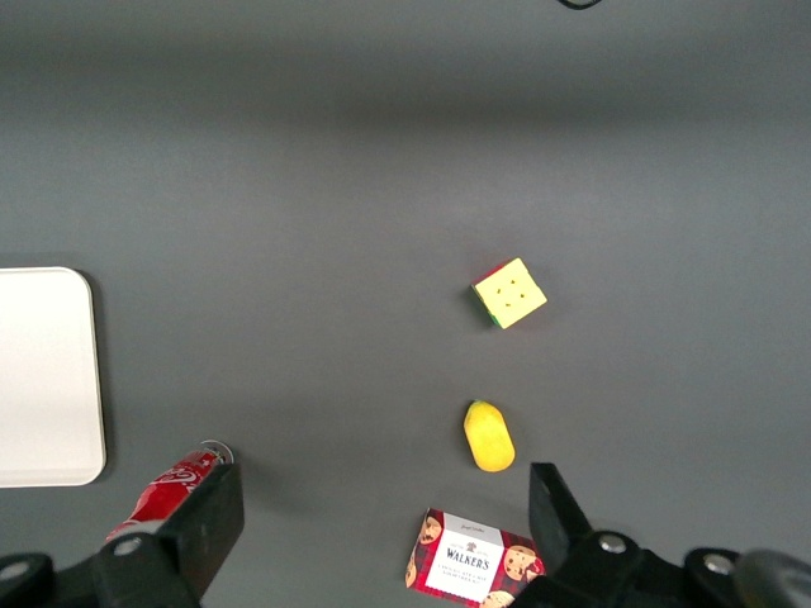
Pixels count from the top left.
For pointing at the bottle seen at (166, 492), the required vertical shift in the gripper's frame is down.
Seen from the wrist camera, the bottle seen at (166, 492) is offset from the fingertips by 23.4 cm left.
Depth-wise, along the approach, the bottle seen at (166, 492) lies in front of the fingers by 30.3 cm.
